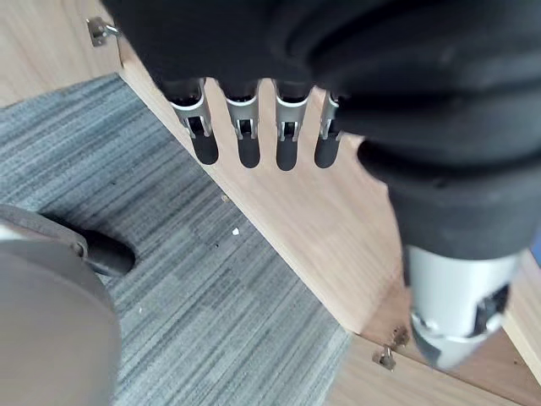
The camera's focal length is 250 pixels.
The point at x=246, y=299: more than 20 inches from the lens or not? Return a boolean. True
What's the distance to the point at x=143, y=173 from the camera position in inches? 22.2 inches.
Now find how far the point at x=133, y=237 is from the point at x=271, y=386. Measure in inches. 18.8 inches.
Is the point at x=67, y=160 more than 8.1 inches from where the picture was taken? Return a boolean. True
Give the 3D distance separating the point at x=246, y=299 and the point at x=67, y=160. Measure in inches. 18.9 inches.
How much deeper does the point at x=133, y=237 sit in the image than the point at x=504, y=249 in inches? 19.6 inches.
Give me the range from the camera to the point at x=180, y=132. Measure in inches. 22.6 inches.
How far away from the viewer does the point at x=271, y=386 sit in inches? 24.6 inches.
